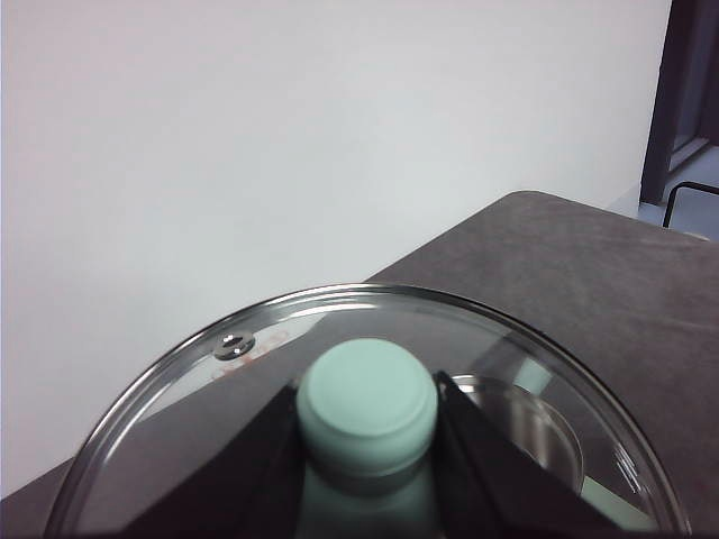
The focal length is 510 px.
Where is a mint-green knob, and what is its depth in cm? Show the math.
Pixel: (367, 395)
Endpoints: (298, 408), (436, 408)
Apparent span = 436 - 298 = 138 px
Actual span ≈ 2.8 cm
Distance = focal length × actual span / apparent span = 510 × 2.8 / 138 = 10.3 cm
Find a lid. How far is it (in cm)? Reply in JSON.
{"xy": [206, 387], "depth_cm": 16.0}
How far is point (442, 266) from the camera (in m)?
0.89
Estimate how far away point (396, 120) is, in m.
0.79
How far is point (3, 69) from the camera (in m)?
0.45
